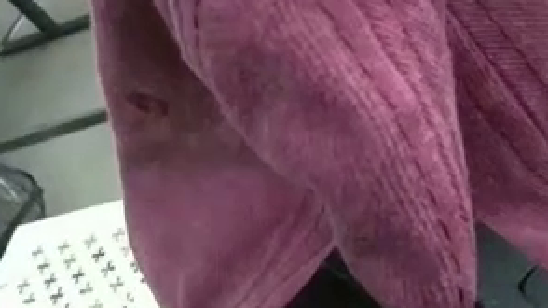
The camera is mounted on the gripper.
**Question:** Tell me the distance from the viewpoint to the surface at (27, 234).
**Answer:** 12.4 inches

**Question:** What distance separates the surface at (502, 157) from the camera?
**Answer:** 3.8 inches

**Question:** what is distance of the surface at (15, 243) to the camera
**Answer:** 12.4 inches

**Question:** From the camera's point of view, how much farther is the surface at (2, 133) than the surface at (448, 142)?
**Answer:** 108.7 inches

**Question:** Tell me the distance from the viewpoint to the surface at (310, 64).
**Answer:** 2.9 inches

**Question:** Distance of the surface at (444, 251) from the lens?
**Answer:** 2.7 inches

